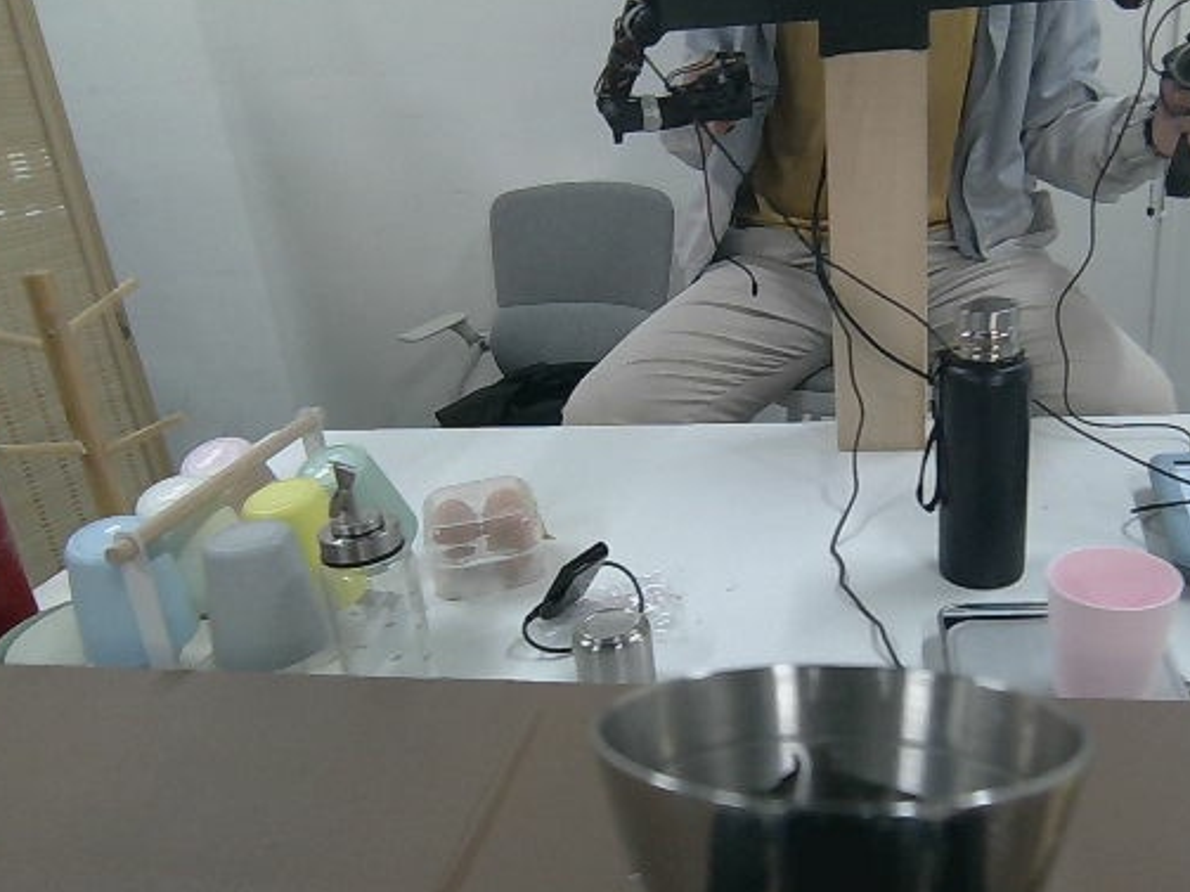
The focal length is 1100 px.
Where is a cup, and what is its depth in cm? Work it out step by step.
Position in the image: (1113, 597)
Endpoints: (1049, 622), (1172, 622)
Apparent size = 1172 - 1049 = 123 px
Real size ≈ 6.7 cm
Distance from the camera = focal length · real size / apparent size = 1100 · 6.7 / 123 = 59.9 cm
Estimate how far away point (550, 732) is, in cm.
58.1
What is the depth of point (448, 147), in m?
2.389
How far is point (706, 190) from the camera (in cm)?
152.1
